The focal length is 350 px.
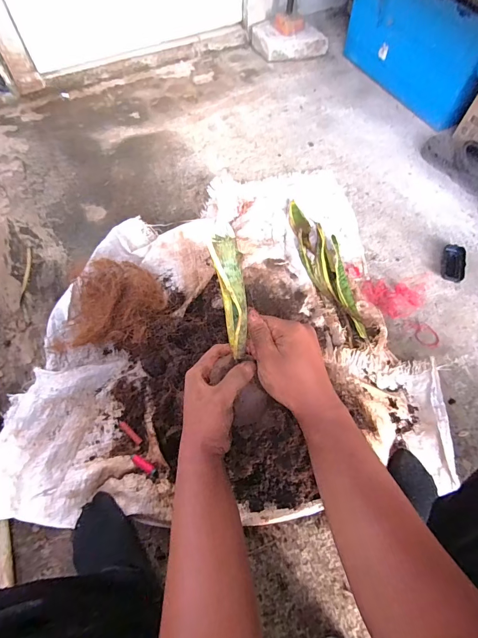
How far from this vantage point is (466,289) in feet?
2.794

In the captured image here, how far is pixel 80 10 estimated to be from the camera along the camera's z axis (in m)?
1.102

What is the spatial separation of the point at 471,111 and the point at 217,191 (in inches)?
30.81

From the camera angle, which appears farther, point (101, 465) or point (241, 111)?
point (241, 111)

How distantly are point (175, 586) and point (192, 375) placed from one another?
20.2 cm

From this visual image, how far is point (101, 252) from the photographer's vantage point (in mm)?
856

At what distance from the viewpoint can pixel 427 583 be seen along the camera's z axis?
291mm

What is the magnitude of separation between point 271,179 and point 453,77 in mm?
595

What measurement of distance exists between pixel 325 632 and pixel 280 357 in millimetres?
518

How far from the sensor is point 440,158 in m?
1.009

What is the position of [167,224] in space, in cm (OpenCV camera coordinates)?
(-19.1, -25.1, 92.9)

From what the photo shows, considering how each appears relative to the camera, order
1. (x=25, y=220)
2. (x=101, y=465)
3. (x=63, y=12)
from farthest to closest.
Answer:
(x=63, y=12), (x=25, y=220), (x=101, y=465)

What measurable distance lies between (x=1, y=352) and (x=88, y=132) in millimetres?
740

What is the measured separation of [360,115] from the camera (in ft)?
3.788

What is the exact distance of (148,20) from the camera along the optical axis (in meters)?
1.212

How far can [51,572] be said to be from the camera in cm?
60.8

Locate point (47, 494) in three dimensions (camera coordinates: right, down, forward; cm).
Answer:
(-34.5, 31.6, 62.8)

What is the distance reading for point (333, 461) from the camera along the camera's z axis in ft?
1.152

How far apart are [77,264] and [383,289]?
76.6 centimetres

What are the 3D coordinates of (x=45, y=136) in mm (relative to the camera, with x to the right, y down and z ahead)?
(-602, -567, 1086)

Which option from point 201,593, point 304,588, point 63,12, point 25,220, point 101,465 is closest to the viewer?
point 201,593

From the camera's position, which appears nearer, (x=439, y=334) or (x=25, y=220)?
(x=439, y=334)
